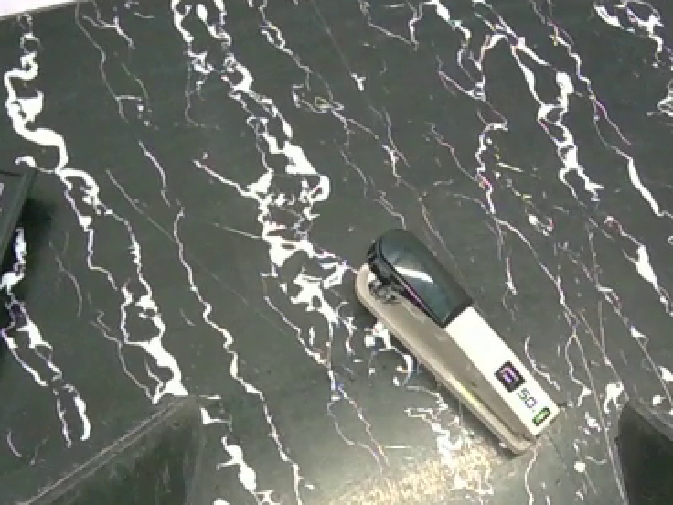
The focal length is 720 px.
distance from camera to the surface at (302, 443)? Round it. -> 0.41 meters
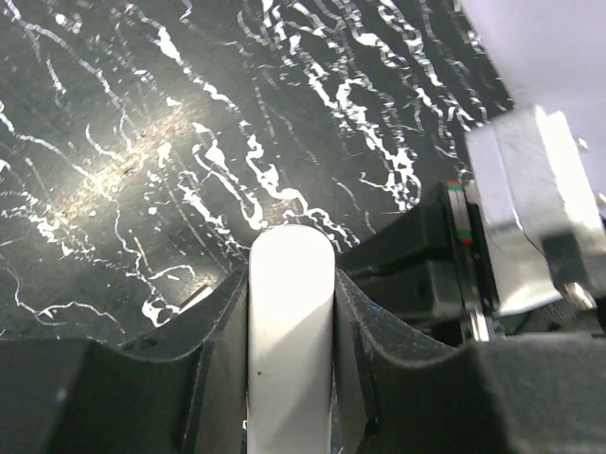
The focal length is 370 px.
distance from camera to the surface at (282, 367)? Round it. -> 0.12 meters
